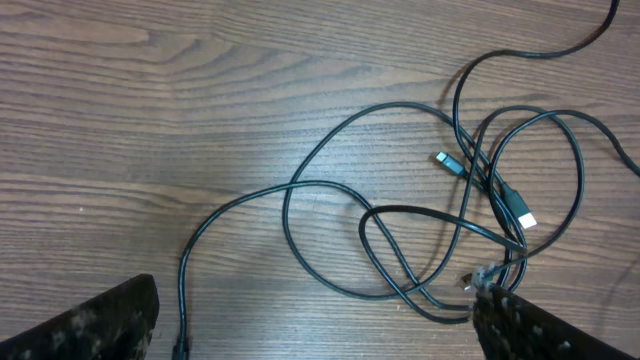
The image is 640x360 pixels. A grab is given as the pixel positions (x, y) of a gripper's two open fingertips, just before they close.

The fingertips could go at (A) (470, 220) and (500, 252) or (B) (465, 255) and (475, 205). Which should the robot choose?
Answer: B

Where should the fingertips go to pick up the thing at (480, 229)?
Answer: [[458, 242], [467, 211]]

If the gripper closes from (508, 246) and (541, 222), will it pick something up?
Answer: No

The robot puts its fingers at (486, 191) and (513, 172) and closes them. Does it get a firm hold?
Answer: No

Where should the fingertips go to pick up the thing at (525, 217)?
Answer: [[498, 213], [525, 194]]

